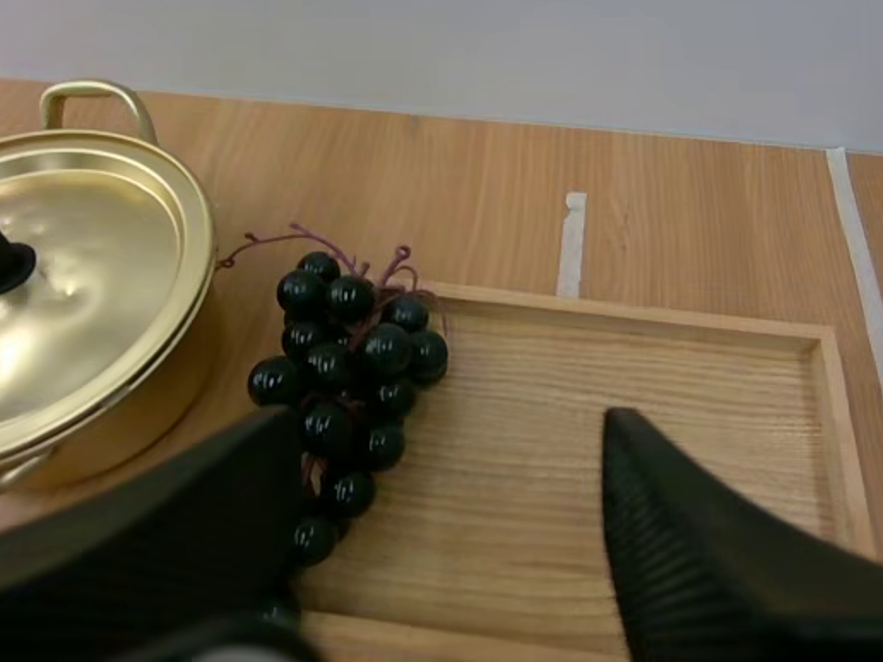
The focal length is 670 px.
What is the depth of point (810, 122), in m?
0.410
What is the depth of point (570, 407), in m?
0.307
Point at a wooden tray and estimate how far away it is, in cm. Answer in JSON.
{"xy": [480, 541], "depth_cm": 27.1}
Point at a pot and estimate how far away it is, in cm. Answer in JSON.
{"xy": [96, 332], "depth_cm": 25.7}
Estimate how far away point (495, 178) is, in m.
0.404
